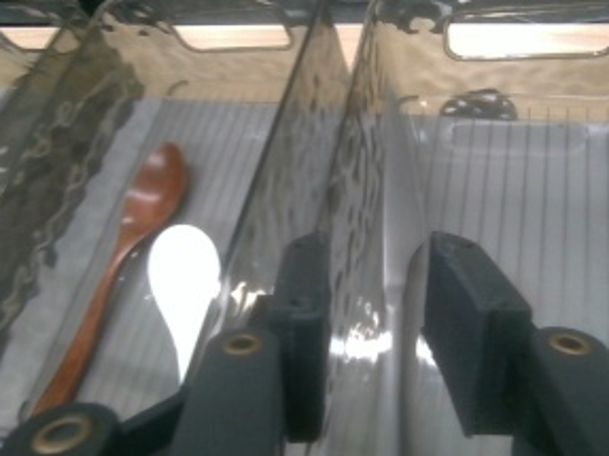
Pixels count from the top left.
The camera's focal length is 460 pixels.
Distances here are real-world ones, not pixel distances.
The segment joining the spot at pixel x=376, y=247 and the spot at pixel x=126, y=183 has a length of 0.189 m.
The depth of the spot at pixel x=359, y=355 is 0.228 m.
The direct distance between the spot at pixel x=601, y=285 and the spot at pixel x=206, y=83 works out to 0.290 m.
From the spot at pixel x=1, y=359 to the spot at pixel x=359, y=355 it is 0.222 m.
Of the spot at pixel x=206, y=83 and the spot at pixel x=376, y=247, the lower depth value goes to the spot at pixel x=376, y=247.
